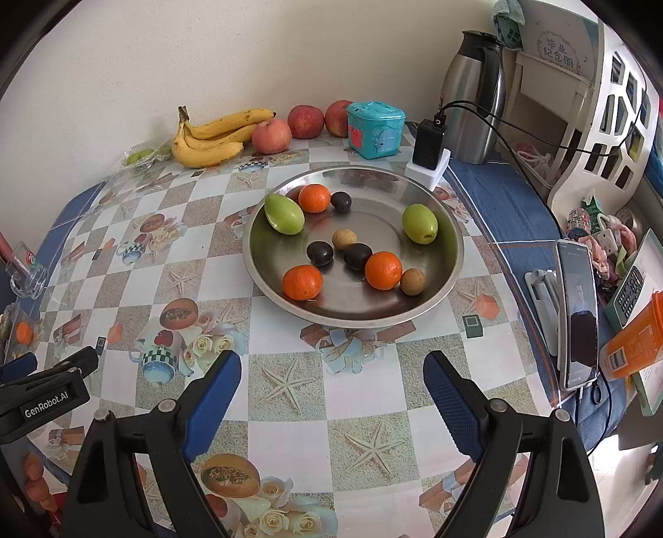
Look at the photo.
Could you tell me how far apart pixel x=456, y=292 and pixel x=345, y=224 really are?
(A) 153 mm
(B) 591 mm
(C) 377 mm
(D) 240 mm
A
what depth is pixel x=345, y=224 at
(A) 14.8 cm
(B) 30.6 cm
B
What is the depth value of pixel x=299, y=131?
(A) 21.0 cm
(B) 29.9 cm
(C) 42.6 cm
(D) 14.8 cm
C
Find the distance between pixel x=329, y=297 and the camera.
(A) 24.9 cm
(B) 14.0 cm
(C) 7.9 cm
A
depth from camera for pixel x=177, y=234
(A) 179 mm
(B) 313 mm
B
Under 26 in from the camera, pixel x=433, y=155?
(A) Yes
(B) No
A
